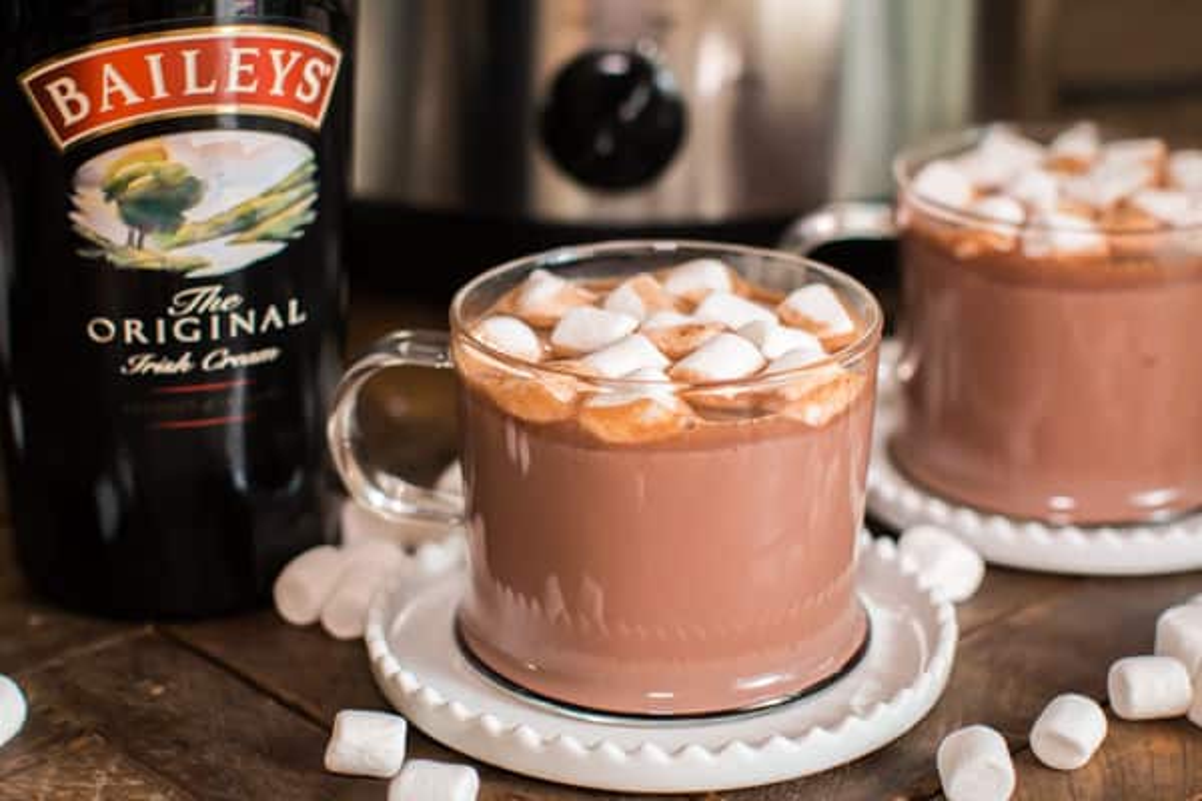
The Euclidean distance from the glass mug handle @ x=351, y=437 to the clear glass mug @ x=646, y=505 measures 8.3 centimeters.
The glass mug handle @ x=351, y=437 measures 3.2 centimeters across.
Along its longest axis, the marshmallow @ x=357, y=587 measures 2.4 centimeters.
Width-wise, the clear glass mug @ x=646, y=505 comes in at 10.1 centimeters.
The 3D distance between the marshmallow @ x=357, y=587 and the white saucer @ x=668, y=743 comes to 9.5 centimeters.
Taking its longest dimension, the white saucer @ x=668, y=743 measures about 11.5 centimeters.
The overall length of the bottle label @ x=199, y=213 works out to 8.5 centimeters.
